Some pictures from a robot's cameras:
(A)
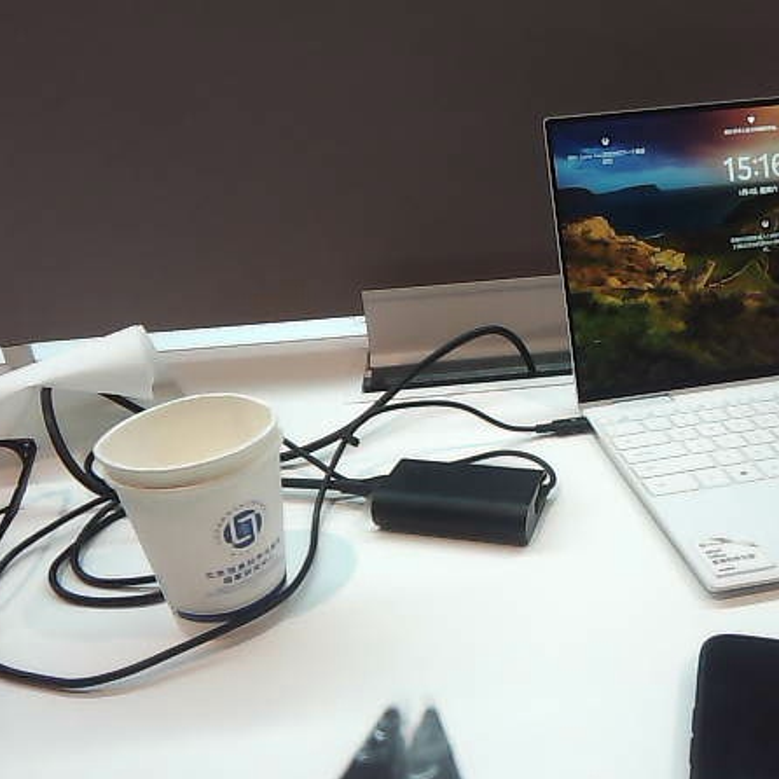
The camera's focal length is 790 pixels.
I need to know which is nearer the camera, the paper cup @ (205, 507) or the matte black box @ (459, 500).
paper cup
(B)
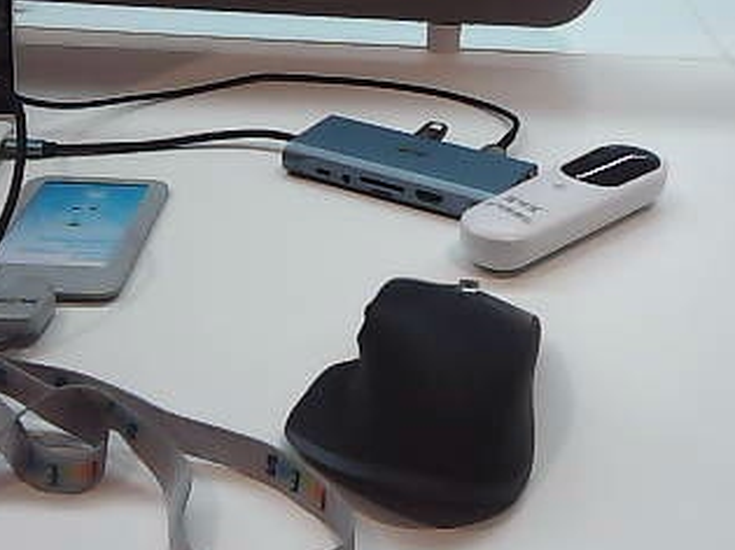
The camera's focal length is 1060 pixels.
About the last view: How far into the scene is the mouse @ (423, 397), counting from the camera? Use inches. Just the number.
13.1
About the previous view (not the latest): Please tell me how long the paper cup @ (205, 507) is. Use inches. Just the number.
4.0
